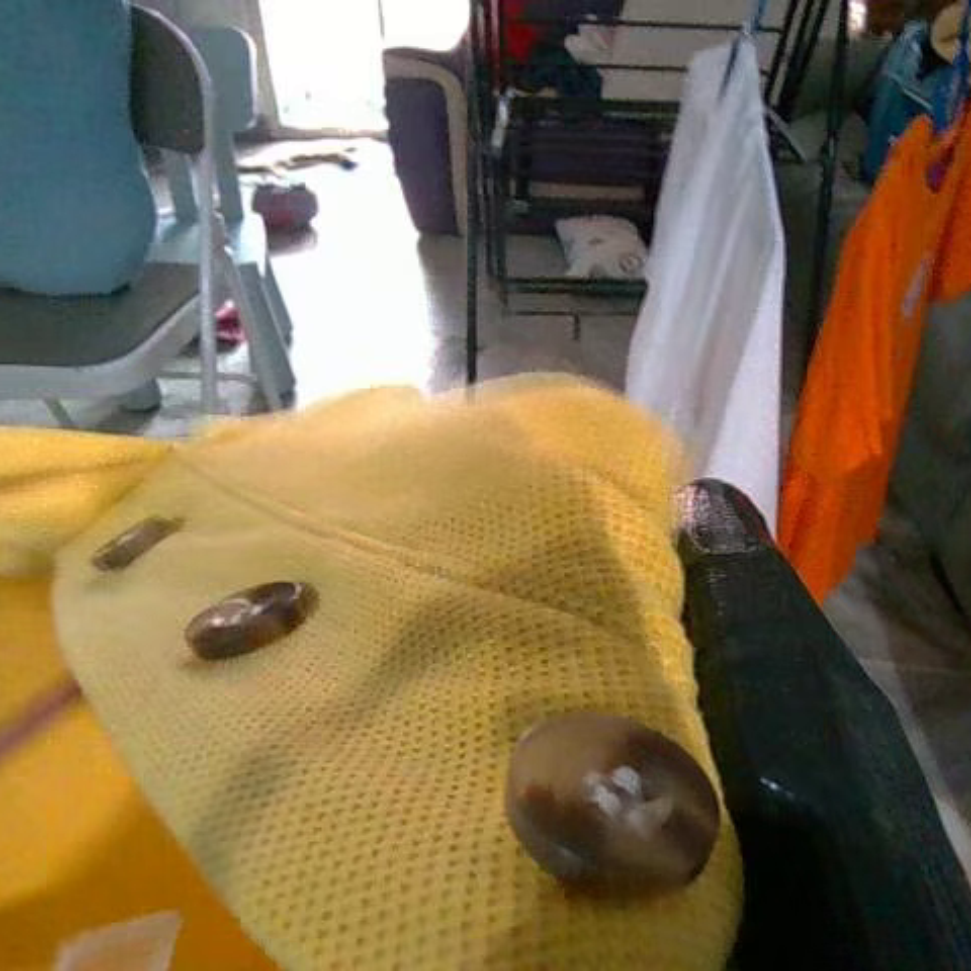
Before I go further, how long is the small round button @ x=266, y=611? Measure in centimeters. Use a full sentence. The longest visible dimension of the small round button @ x=266, y=611 is 1.3 centimeters.
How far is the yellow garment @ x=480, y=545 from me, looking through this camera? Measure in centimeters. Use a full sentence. From the lens, the yellow garment @ x=480, y=545 is about 7.4 centimeters away.
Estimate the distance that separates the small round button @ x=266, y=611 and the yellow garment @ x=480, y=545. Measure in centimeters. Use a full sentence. In the real scene, the small round button @ x=266, y=611 and the yellow garment @ x=480, y=545 are separated by 2.3 centimeters, point to point.
